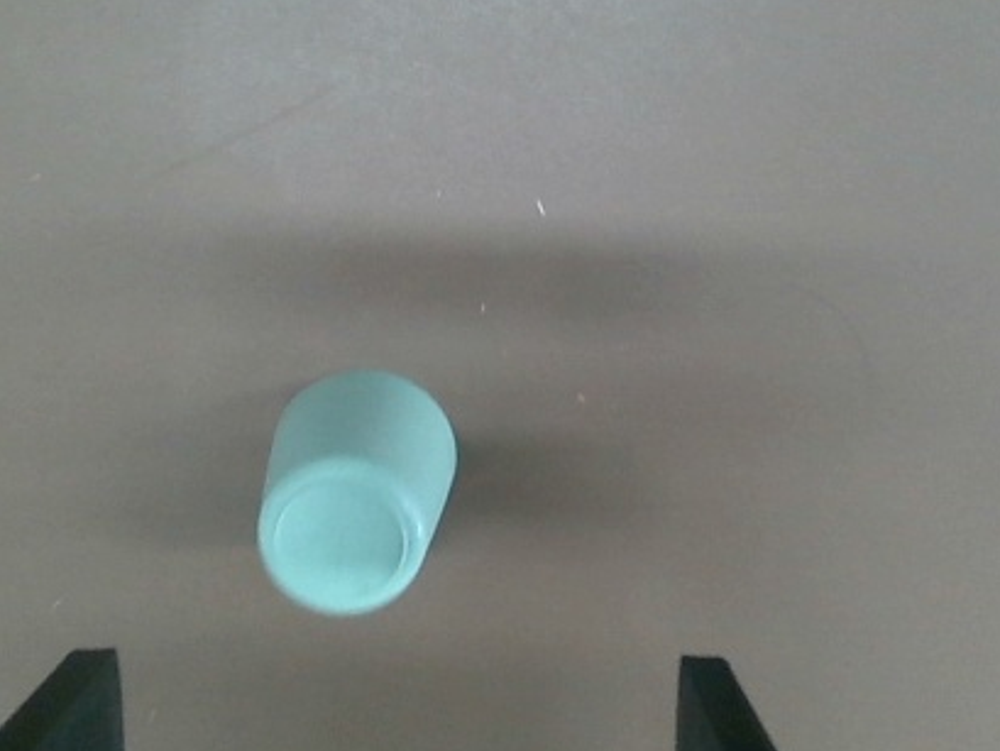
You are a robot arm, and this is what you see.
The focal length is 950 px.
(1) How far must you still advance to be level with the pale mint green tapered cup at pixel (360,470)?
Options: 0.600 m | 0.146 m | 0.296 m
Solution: 0.146 m
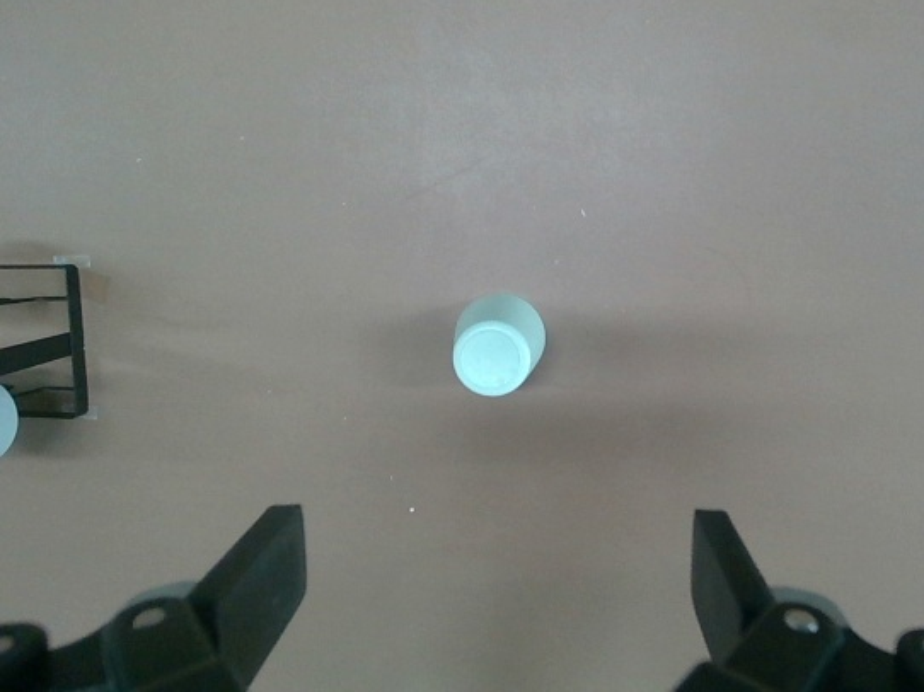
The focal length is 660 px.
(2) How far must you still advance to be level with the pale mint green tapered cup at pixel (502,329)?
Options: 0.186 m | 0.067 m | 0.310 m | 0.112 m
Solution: 0.310 m
